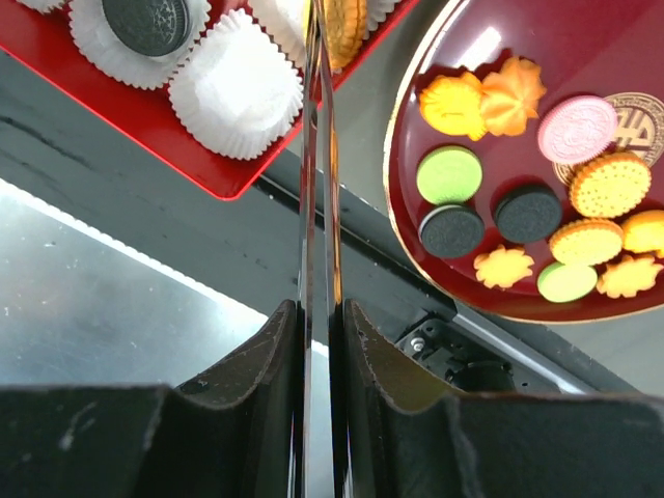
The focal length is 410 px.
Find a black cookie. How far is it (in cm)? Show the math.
Location: (452, 228)
Edges: (419, 231), (483, 231)
Size in the image = 483 - 419 = 64 px
Real size: about 4.6 cm
Distance = focal length * real size / size in the image = 410 * 4.6 / 64 = 29.5 cm
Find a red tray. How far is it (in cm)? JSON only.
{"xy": [591, 46], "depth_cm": 23.3}
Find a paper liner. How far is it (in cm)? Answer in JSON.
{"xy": [236, 95], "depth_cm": 26.1}
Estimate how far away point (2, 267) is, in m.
0.368
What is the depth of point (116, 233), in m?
0.337
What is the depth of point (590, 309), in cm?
34.5
